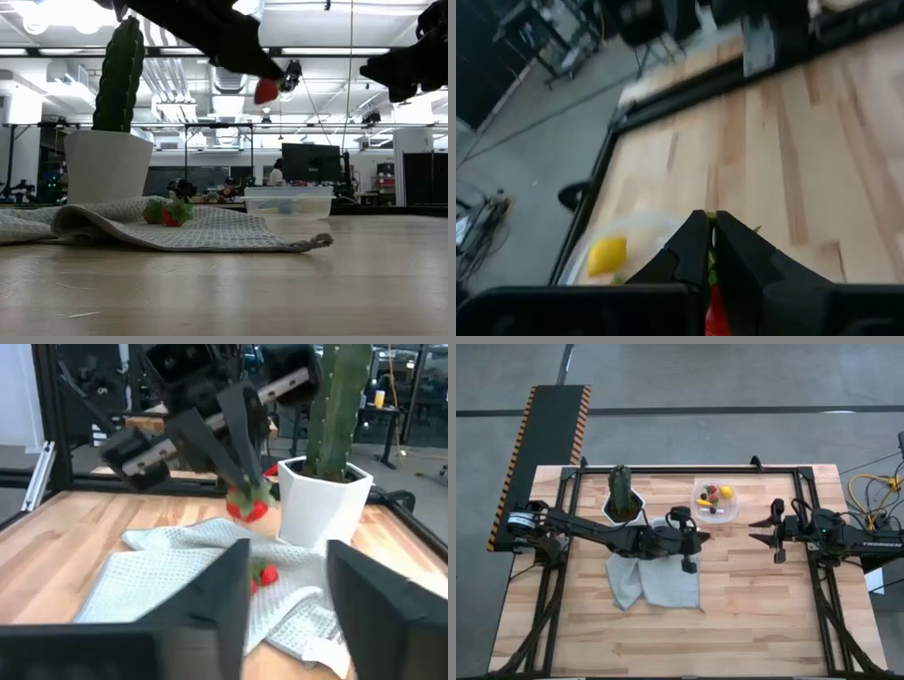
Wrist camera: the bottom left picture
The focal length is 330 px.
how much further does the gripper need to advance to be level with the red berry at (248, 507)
About 12.4cm.

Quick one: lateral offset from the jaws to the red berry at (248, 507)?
2.3cm to the left.

